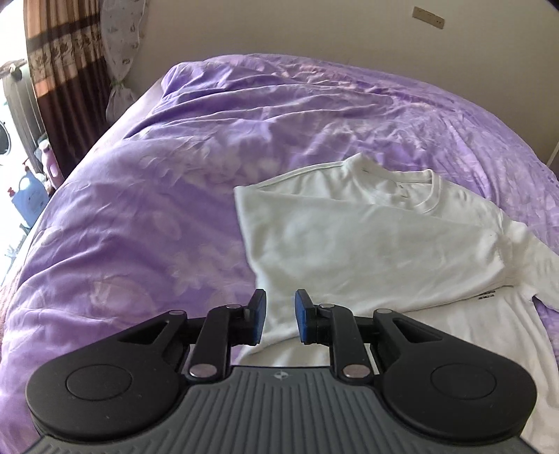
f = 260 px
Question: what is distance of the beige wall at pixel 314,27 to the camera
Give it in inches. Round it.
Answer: 49 in

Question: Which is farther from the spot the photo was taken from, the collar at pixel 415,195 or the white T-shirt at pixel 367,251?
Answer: The collar

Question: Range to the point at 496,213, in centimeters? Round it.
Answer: 40 cm

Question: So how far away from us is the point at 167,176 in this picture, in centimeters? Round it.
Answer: 33 cm

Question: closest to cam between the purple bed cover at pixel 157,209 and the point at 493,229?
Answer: The purple bed cover at pixel 157,209

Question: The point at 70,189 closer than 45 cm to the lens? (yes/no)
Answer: Yes

